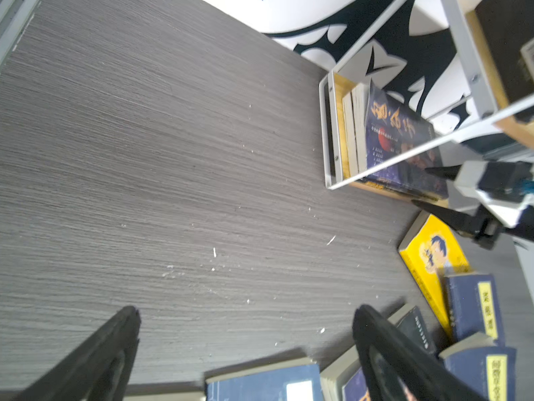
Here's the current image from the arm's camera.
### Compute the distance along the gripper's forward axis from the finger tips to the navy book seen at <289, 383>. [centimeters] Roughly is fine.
7 centimetres.

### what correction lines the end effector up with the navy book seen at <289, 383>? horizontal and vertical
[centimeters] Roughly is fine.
5 centimetres right / 20 centimetres down.

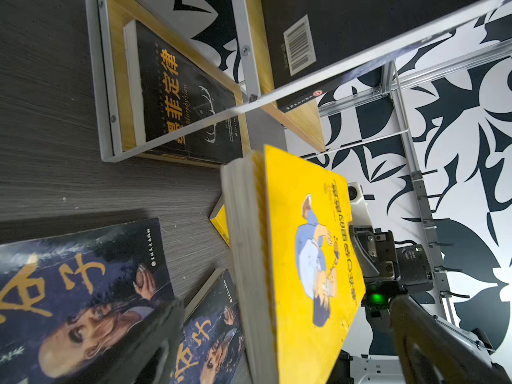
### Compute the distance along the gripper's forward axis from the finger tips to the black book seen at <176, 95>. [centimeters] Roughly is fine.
26 centimetres.

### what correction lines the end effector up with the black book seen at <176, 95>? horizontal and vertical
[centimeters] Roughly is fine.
14 centimetres left / 6 centimetres up.

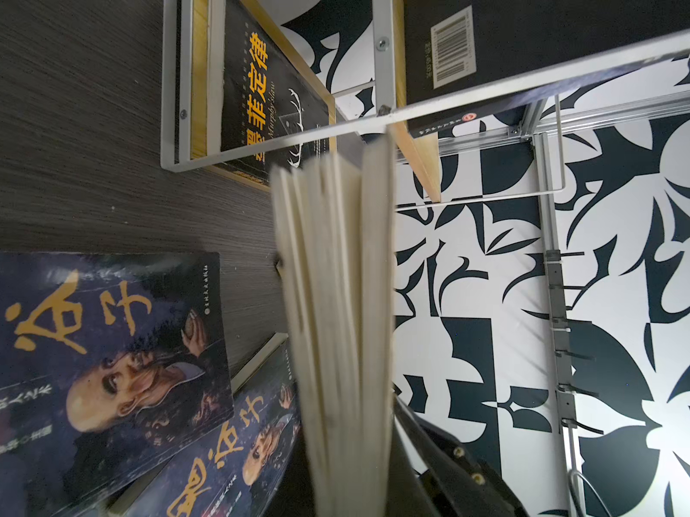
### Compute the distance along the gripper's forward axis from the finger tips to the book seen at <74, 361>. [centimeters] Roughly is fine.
7 centimetres.

